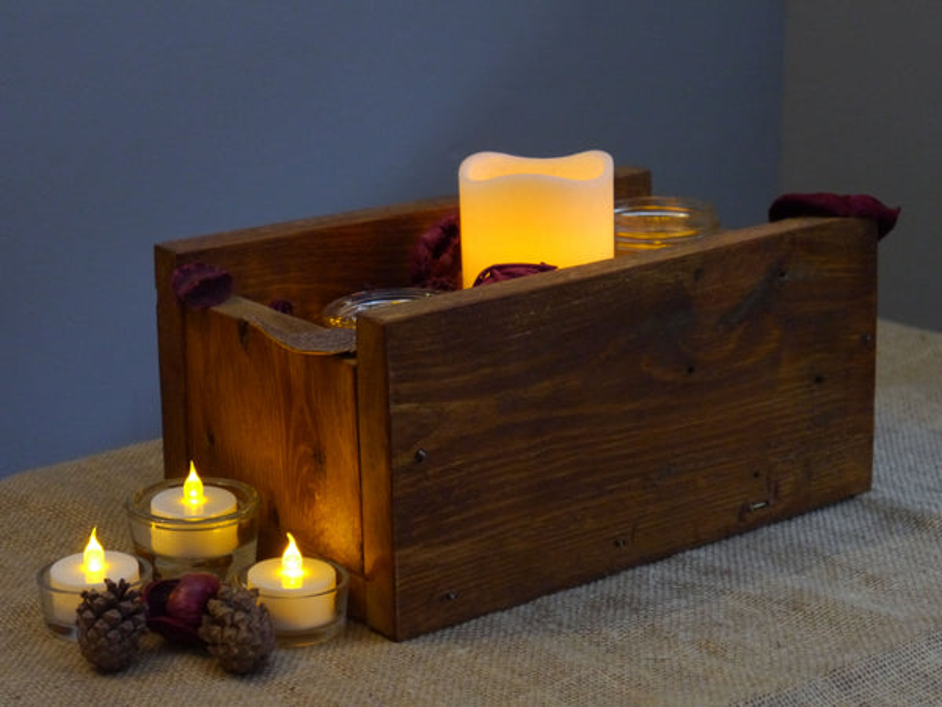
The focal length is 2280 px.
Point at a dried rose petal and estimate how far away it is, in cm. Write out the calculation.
Position in the image: (836, 208)
Endpoints: (773, 203), (898, 214)
Size in the image = sqrt((898 - 773)^2 + (214 - 203)^2) = 125 px
Real size: about 6.1 cm
Distance = focal length * real size / size in the image = 2280 * 6.1 / 125 = 111.3 cm
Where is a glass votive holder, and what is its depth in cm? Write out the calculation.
Position in the image: (195, 531)
Endpoints: (131, 531), (258, 533)
Size in the image = sqrt((258 - 131)^2 + (533 - 531)^2) = 127 px
Real size: about 5.6 cm
Distance = focal length * real size / size in the image = 2280 * 5.6 / 127 = 100.5 cm
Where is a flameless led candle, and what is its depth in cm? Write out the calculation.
Position in the image: (536, 211)
Endpoints: (462, 219), (613, 201)
Size in the image = sqrt((613 - 462)^2 + (219 - 201)^2) = 152 px
Real size: about 7.4 cm
Distance = focal length * real size / size in the image = 2280 * 7.4 / 152 = 111.0 cm
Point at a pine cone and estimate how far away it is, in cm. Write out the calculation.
Position in the image: (110, 626)
Endpoints: (104, 671), (116, 583)
Size in the image = sqrt((116 - 104)^2 + (671 - 583)^2) = 89 px
Real size: about 3.7 cm
Distance = focal length * real size / size in the image = 2280 * 3.7 / 89 = 94.8 cm
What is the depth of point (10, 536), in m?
1.10
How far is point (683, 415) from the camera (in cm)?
106.2
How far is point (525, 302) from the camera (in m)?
0.99
